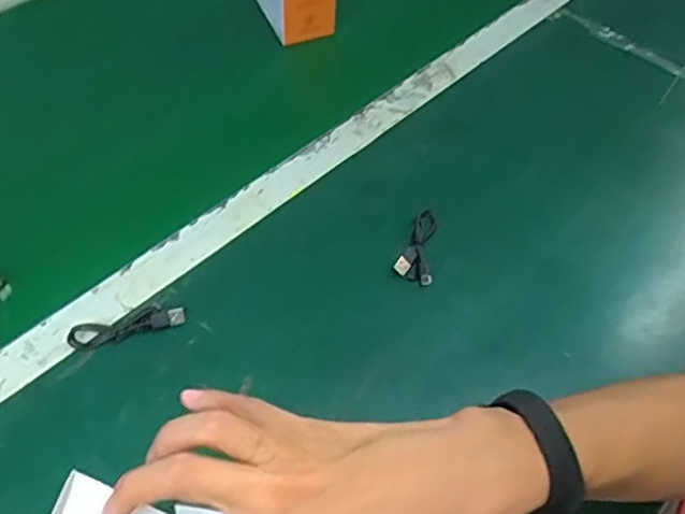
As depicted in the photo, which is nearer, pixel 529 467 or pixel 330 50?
pixel 529 467

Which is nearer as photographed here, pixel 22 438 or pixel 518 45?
pixel 22 438

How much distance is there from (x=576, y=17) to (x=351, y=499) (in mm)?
705

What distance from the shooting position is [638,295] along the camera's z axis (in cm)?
57.3

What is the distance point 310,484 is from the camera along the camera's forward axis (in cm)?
31.2

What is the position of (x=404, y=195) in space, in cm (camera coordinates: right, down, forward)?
(5.8, -5.8, 62.6)

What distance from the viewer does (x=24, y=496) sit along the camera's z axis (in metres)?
0.46

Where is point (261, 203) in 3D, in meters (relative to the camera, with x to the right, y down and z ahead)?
(-0.076, -0.050, 0.621)

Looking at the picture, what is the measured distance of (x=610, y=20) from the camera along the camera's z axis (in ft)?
2.91

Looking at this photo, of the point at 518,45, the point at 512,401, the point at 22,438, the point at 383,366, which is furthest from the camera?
the point at 518,45

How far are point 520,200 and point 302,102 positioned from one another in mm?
343

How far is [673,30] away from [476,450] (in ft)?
2.66

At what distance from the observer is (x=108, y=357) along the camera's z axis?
51.7 centimetres

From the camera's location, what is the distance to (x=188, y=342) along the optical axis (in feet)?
1.75

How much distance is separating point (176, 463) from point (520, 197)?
433 millimetres

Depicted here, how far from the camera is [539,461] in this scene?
33.4cm

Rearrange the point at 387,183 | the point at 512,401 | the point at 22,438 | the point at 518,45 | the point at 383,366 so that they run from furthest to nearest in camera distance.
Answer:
the point at 518,45 > the point at 387,183 > the point at 383,366 > the point at 22,438 > the point at 512,401

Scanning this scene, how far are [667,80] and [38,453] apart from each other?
0.71 m

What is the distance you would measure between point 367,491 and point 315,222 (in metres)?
0.33

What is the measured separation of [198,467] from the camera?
12.03 inches

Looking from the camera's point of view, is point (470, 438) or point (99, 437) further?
point (99, 437)

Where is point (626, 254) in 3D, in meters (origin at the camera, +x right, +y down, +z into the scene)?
(0.253, -0.002, 0.591)

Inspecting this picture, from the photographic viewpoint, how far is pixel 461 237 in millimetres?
599
